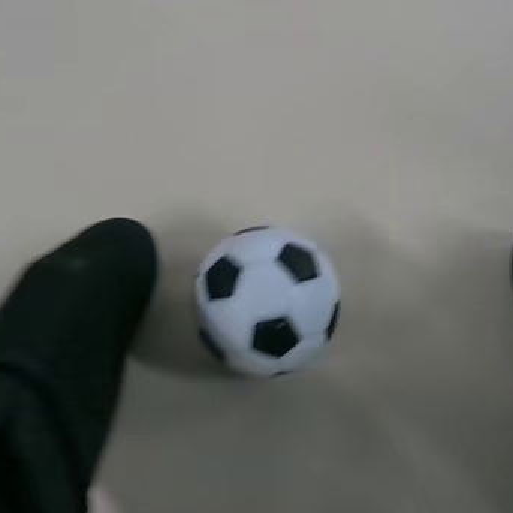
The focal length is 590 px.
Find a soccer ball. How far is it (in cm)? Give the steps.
Location: (268, 286)
Opposite edges: (267, 228), (267, 376)
Size in the image = 376 - 228 = 148 px
Real size ~ 2.2 cm
Depth = focal length * real size / size in the image = 590 * 2.2 / 148 = 8.8 cm
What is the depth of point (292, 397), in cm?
9.2
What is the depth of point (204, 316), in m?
0.084
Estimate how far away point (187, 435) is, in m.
0.089
